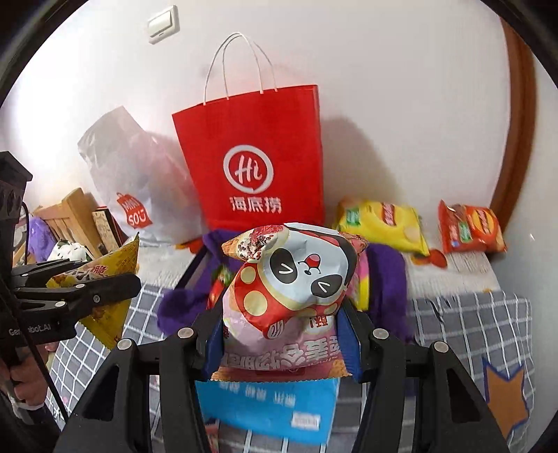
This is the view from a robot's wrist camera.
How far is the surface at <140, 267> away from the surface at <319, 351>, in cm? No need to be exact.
46cm.
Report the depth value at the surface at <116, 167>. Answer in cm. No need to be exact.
29cm.
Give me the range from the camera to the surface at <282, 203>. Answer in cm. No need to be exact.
35cm.
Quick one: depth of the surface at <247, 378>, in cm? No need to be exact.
9cm.
